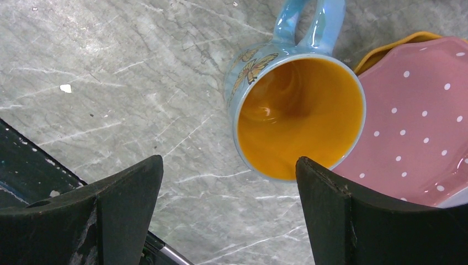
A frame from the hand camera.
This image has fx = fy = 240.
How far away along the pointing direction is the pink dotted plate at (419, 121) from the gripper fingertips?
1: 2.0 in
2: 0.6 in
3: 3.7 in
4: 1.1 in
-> 3
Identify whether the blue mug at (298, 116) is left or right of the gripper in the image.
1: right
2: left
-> 1
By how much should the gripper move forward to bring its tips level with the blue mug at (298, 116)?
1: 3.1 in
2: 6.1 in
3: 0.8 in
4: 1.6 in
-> 1
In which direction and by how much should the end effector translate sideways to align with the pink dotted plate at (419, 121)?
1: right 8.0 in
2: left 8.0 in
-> 1
